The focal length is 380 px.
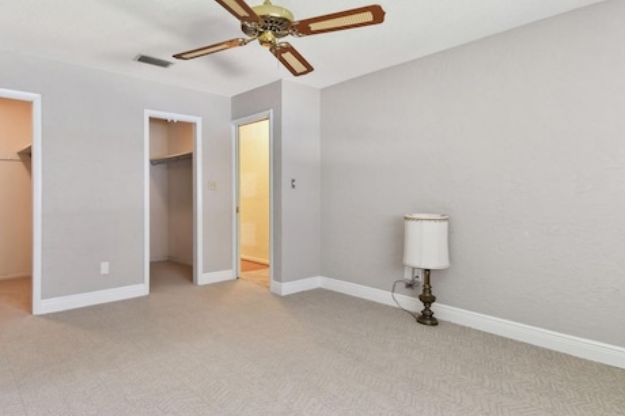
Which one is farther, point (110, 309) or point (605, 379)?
point (110, 309)

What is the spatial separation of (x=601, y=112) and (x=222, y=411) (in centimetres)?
316

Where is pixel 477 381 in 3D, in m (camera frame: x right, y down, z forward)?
(1.00, 1.07, 2.55)

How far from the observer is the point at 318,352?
288 centimetres

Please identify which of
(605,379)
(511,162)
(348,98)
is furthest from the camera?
(348,98)

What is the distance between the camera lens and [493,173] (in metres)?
3.43

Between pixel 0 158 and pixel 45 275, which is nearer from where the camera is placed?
pixel 45 275

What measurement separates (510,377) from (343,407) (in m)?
1.18

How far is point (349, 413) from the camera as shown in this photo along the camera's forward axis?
2.10 meters

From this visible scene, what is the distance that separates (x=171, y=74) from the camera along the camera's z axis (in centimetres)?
406

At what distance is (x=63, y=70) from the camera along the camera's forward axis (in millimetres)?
3564

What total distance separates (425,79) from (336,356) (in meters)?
2.70

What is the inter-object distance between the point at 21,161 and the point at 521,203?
19.7 ft

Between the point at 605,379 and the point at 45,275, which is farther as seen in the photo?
the point at 45,275

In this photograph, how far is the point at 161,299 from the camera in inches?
161

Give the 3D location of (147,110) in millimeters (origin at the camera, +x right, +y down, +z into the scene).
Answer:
(-1933, -1132, 4217)

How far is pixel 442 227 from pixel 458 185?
0.46 meters

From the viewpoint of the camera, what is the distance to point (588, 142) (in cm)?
296

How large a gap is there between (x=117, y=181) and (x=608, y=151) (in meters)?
4.32

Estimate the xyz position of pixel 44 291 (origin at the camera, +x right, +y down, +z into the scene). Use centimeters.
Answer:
(-264, 82, 348)

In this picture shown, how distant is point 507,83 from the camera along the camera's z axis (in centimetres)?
333

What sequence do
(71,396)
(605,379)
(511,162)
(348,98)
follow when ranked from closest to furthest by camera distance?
(71,396) < (605,379) < (511,162) < (348,98)

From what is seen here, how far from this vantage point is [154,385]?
2.27 meters
